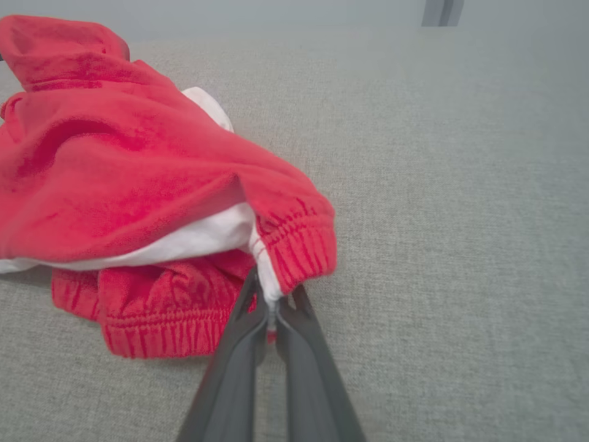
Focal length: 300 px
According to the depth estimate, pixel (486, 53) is 28 cm from the camera.
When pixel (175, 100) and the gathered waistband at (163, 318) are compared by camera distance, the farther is pixel (175, 100).
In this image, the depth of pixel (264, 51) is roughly 29 cm.
